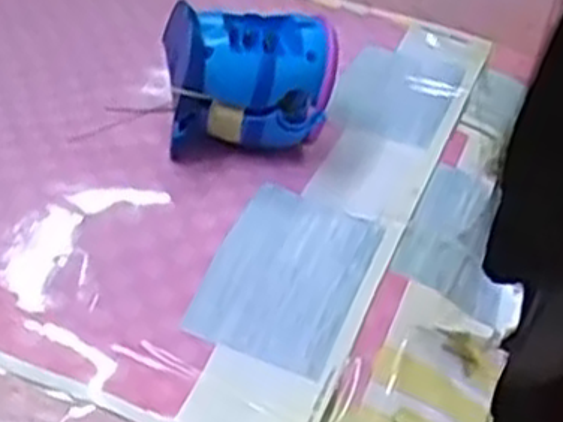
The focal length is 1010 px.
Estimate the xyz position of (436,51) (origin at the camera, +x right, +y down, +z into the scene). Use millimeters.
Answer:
(103, -106, 682)

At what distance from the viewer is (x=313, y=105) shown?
1.747 feet

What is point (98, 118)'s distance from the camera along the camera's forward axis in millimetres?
559

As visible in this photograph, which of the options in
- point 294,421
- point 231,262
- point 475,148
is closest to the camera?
point 294,421

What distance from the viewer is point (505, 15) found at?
69.0cm

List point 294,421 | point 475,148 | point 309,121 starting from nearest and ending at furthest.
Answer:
point 294,421 < point 309,121 < point 475,148

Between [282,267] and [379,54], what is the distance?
0.762 feet

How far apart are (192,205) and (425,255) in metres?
0.118

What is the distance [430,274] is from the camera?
0.497m

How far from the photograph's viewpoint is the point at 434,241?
0.513 metres

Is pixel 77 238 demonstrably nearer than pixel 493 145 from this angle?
Yes

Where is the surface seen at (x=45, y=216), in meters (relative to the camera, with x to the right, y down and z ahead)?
(-0.116, 0.003, 0.491)

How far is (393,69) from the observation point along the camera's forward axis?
0.653 m

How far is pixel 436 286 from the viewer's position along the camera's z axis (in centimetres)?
49.6

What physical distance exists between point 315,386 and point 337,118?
193 mm

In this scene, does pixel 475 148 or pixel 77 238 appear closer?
pixel 77 238

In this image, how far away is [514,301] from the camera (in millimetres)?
522

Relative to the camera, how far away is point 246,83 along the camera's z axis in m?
0.517

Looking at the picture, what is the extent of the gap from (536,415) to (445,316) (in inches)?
36.89

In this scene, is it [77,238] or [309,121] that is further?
[309,121]

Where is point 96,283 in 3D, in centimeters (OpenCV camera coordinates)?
(-8.8, 3.5, 47.7)

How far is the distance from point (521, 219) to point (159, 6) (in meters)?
0.552

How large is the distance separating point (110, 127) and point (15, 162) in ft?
0.201
